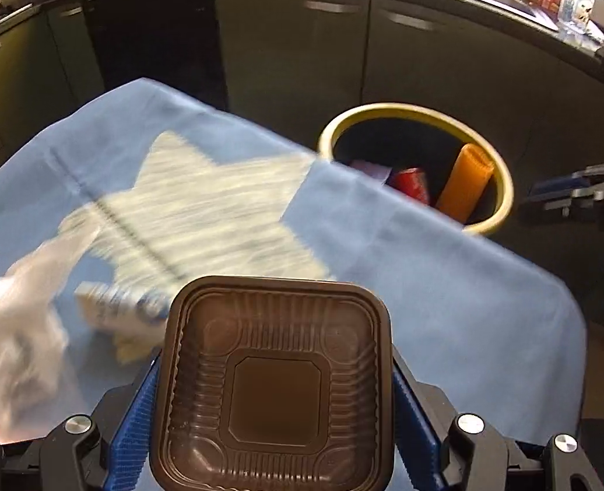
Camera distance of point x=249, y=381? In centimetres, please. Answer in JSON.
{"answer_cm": 9.9}
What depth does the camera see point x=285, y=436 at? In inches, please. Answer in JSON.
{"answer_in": 3.6}
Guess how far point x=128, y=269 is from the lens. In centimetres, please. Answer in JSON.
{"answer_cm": 22.6}
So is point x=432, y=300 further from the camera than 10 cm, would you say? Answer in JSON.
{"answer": true}
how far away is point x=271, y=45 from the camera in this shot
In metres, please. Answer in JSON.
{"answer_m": 0.787}
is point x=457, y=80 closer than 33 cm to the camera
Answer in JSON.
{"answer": false}
